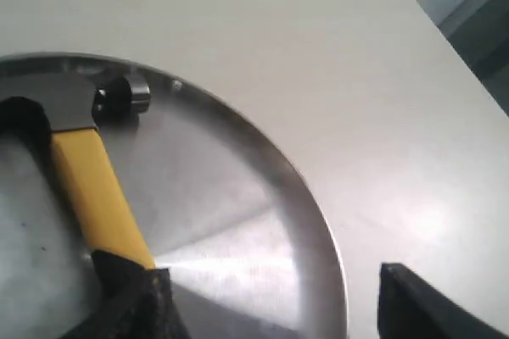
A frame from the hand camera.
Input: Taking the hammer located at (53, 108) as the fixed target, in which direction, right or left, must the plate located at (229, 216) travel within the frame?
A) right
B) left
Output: B
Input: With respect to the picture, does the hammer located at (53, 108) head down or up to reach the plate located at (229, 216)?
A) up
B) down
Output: B
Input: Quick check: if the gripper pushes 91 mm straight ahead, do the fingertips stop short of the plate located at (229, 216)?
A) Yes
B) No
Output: A
